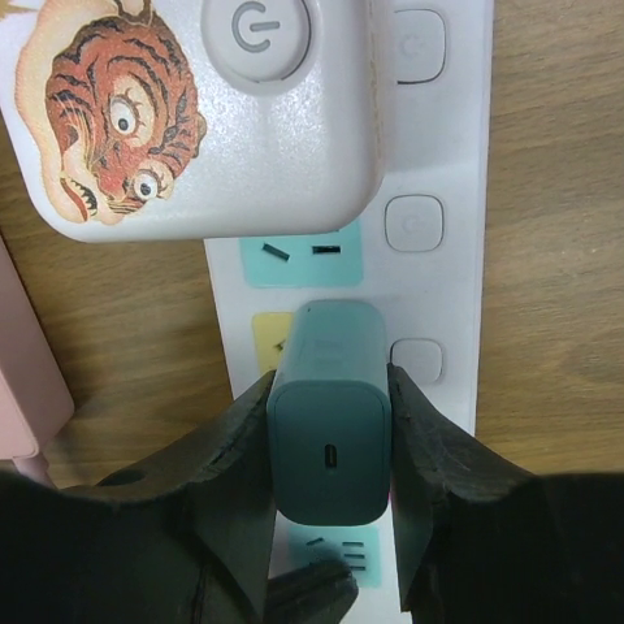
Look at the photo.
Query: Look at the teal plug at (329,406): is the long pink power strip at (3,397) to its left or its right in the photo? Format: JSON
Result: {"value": "left"}
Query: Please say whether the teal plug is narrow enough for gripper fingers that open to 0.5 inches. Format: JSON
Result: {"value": false}
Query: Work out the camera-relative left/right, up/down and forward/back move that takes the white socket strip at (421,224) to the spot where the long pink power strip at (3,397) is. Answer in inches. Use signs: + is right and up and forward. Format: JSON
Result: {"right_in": -5.7, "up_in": -2.2, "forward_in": 1.5}
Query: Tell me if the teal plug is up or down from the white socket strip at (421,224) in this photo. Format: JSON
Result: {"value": "down"}
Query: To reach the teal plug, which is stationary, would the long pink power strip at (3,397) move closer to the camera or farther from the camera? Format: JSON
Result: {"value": "closer"}
